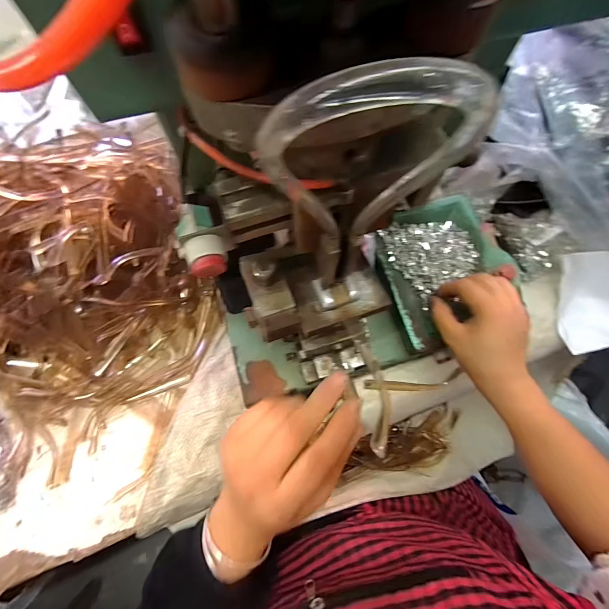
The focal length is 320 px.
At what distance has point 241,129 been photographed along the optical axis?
137 millimetres

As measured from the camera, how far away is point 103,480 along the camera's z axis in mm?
407

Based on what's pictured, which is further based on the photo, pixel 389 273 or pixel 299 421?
pixel 389 273

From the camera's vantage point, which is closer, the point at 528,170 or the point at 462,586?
the point at 462,586

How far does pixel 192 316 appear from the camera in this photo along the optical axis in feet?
1.54

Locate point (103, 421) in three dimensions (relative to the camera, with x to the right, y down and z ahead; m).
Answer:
(-0.267, 0.156, 0.428)

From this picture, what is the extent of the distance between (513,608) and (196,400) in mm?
351

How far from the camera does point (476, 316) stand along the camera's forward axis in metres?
0.35

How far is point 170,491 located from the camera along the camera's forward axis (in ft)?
1.24

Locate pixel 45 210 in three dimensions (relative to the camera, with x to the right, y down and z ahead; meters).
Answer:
(-0.312, -0.113, 0.389)

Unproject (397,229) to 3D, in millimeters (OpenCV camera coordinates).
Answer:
(134, -107, 460)

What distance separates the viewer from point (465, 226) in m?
0.48

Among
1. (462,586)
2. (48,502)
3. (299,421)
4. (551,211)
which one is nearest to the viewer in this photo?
(299,421)

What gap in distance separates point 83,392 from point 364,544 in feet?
1.28

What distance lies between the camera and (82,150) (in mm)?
393

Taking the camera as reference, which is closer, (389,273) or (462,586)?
(462,586)

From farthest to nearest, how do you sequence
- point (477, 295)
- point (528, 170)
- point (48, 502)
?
point (528, 170), point (48, 502), point (477, 295)

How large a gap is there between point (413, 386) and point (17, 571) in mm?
520

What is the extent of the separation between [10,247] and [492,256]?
0.62 meters

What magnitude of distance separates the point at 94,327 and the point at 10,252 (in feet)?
0.41

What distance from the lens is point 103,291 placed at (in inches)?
17.82

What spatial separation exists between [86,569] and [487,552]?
1191 mm

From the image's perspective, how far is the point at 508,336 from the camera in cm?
33.7
